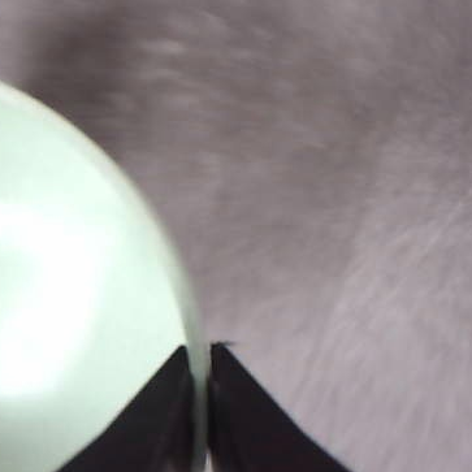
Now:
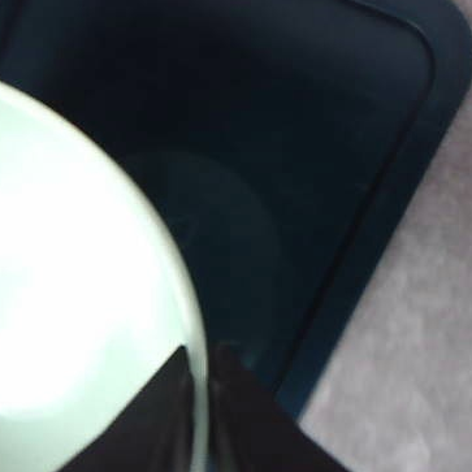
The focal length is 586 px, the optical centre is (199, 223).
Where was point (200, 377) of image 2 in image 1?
on the gripper
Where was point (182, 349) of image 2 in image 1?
on the gripper
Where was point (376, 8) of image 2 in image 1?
out of view
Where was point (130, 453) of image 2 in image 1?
on the gripper
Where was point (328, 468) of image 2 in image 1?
on the gripper
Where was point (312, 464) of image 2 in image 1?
on the gripper
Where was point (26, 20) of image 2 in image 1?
out of view
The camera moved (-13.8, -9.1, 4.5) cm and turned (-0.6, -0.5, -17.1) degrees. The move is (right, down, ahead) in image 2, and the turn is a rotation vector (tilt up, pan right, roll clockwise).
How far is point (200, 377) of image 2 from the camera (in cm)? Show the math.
Match in image 1: it moves with the camera, so can't triangulate
Depth: about 10.9 cm
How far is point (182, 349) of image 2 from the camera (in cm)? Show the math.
Match in image 1: it moves with the camera, so can't triangulate
Depth: about 12.3 cm
